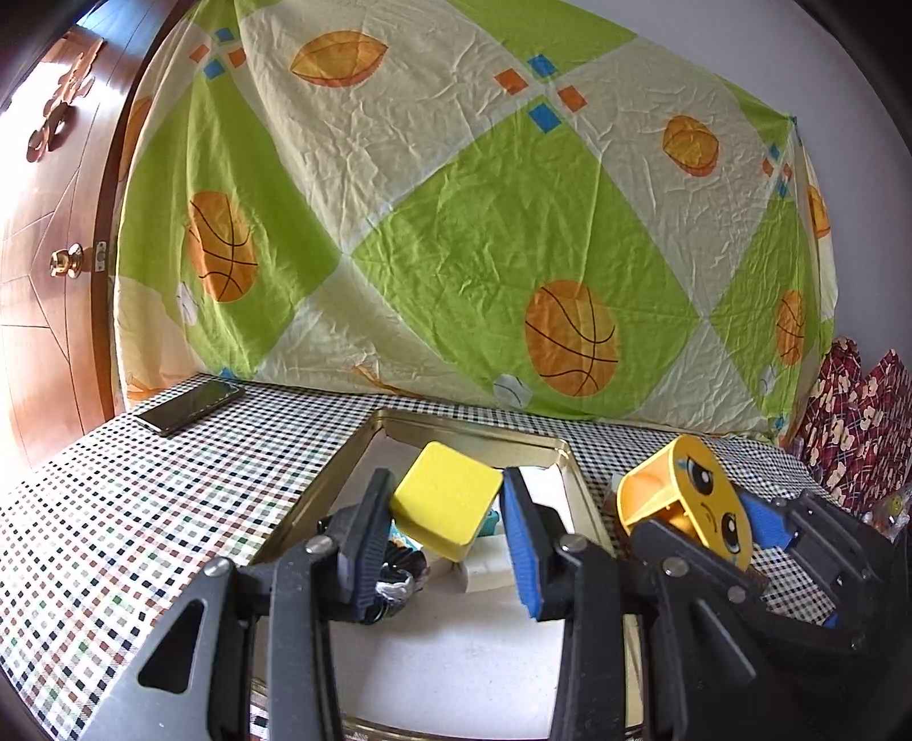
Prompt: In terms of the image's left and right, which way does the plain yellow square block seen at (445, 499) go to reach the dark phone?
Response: left

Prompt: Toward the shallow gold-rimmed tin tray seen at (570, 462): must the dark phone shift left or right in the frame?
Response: right

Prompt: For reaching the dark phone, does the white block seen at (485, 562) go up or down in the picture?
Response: up

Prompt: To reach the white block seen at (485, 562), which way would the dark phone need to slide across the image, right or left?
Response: right

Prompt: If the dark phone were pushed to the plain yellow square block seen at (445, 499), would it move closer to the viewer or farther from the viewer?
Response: closer

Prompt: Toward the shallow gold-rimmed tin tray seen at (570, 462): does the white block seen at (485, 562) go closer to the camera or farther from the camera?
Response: farther

